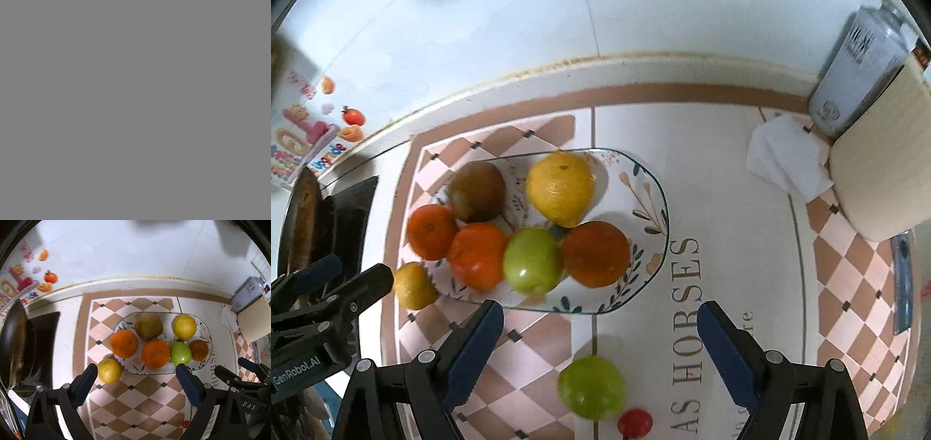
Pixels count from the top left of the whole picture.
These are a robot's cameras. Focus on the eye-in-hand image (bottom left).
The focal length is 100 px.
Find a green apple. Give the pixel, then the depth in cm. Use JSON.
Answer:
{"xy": [181, 353], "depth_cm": 20.8}

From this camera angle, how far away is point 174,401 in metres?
0.223

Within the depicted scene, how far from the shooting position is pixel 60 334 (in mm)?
279

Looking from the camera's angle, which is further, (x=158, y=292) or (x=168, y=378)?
(x=158, y=292)

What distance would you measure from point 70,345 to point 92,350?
79 millimetres

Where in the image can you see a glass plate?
(205, 328)

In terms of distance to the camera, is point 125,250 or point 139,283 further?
point 139,283

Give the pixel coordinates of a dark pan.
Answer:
(11, 345)

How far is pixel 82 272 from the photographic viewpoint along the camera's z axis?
0.809ft

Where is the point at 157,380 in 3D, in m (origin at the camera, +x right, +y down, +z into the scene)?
(0.055, 0.115, 0.244)

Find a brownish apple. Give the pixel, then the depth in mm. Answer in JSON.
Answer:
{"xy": [148, 326], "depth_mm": 219}

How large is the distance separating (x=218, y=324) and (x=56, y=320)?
592mm

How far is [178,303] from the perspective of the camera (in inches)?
12.49

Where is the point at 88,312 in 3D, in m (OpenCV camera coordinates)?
(-0.151, -0.071, 0.302)

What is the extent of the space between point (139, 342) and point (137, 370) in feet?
0.231

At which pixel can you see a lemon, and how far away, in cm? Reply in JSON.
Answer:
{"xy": [184, 327], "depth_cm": 22.7}

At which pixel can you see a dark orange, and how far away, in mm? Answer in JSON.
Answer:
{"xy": [198, 350], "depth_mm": 211}

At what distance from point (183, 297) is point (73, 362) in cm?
41.5

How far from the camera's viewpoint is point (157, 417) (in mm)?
209

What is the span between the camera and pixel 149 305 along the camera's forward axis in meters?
0.311

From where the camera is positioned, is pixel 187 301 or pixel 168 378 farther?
pixel 187 301

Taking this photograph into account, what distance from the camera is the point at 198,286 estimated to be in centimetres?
30.7

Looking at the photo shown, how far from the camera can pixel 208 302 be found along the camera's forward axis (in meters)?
0.326
